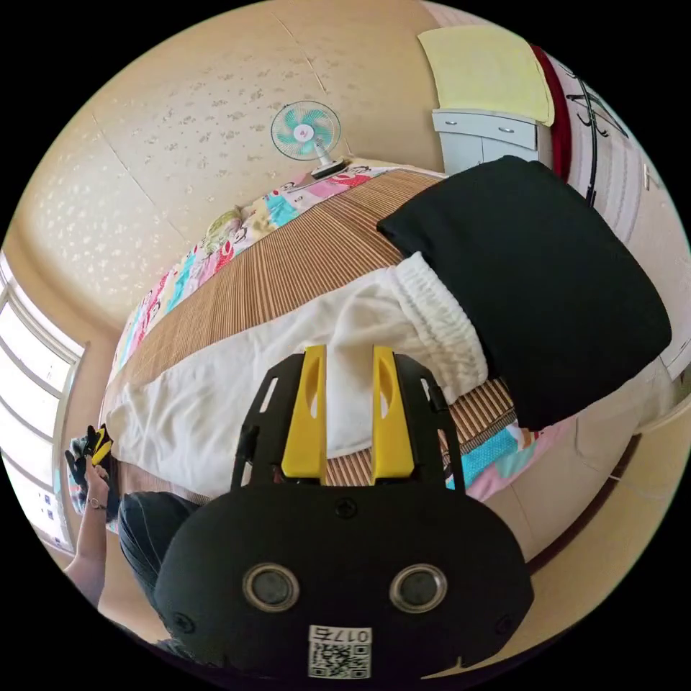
From where the picture was taken, pixel (x=504, y=409) is about 192 mm away.
From the lens, pixel (x=469, y=410) is about 209 mm away.
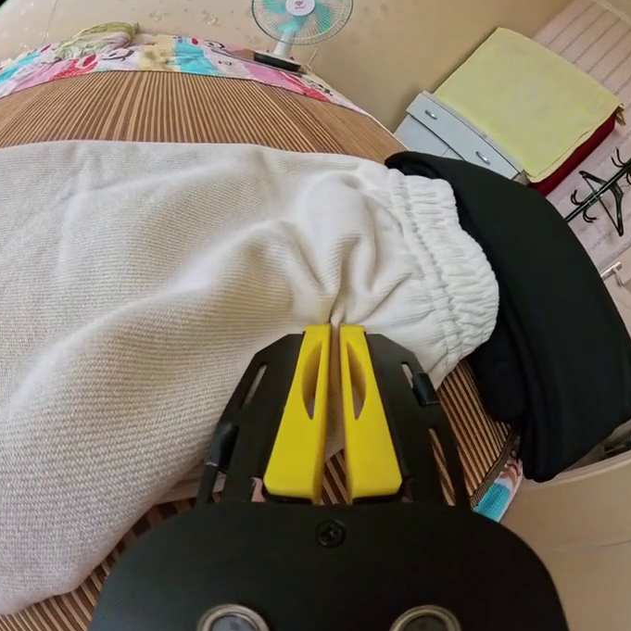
From where the picture was taken, pixel (x=248, y=132) is about 317 mm away.
From the lens, pixel (x=517, y=255) is about 188 mm away.
